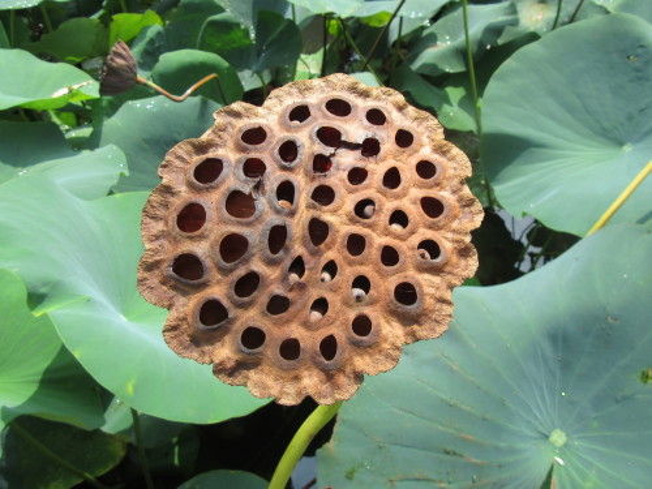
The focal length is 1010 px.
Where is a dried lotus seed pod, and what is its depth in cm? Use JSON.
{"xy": [308, 239], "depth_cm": 33.9}
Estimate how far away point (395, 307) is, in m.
0.334
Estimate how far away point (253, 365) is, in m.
0.331
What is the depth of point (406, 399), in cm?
44.3
